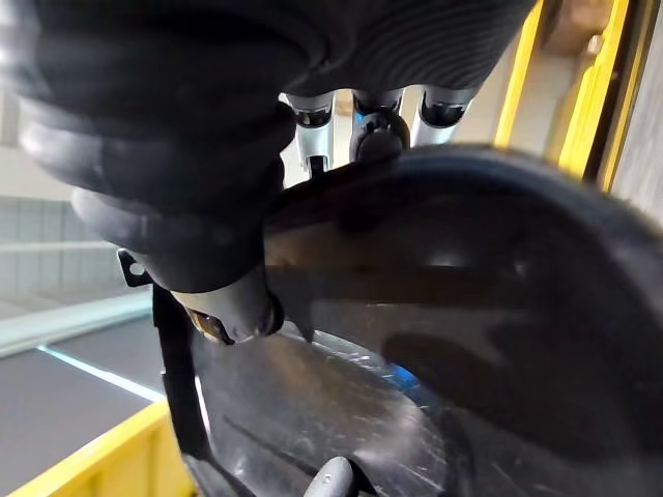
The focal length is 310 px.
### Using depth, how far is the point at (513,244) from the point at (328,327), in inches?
About 2.4 in.

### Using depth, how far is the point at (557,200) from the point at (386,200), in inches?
About 1.6 in.

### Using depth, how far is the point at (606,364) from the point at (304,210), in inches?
About 3.3 in.

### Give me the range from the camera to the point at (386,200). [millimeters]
Around 89 mm.

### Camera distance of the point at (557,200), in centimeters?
7.2 cm or so.

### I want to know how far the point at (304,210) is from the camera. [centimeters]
Depth: 9.8 cm.

